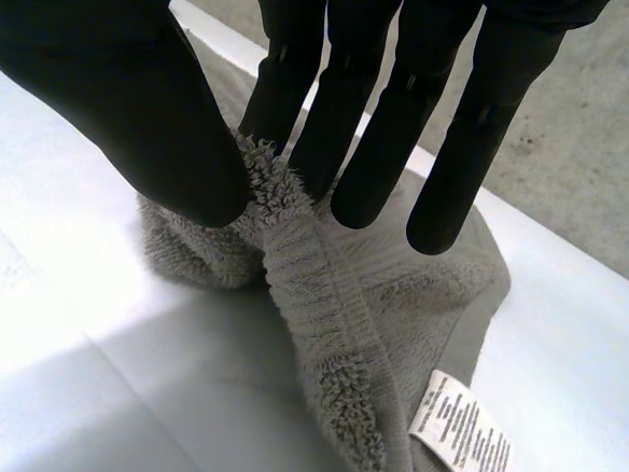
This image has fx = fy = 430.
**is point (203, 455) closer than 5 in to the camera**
No

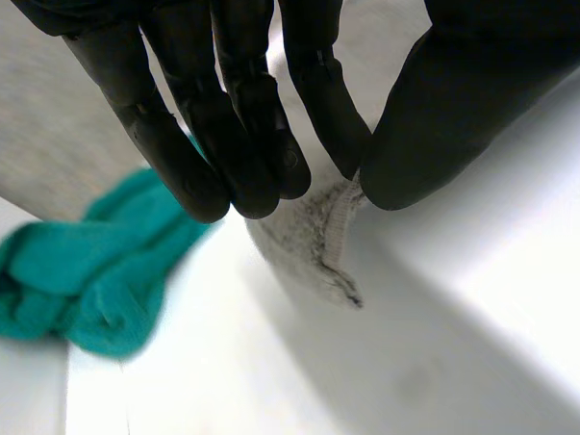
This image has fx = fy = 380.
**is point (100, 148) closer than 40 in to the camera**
Yes

